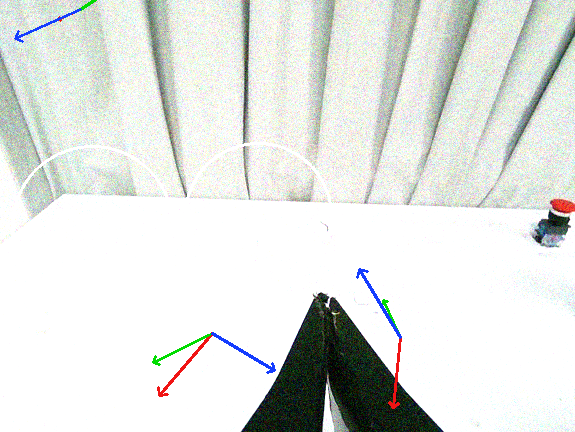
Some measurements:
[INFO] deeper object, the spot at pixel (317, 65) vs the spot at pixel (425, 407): spot at pixel (317, 65)
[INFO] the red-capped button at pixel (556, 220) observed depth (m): 0.583
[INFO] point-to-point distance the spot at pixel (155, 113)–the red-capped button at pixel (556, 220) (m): 0.679
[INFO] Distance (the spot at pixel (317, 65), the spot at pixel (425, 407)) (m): 0.478
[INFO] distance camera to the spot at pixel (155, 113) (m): 0.583
